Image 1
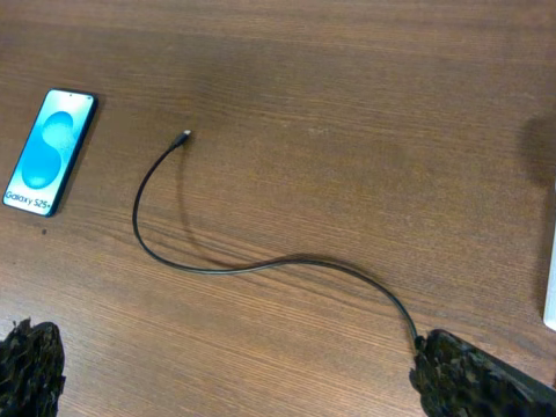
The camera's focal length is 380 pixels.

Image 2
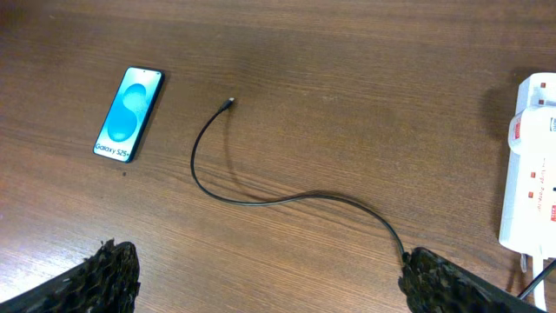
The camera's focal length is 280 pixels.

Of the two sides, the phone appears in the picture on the left.
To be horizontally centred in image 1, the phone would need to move right.
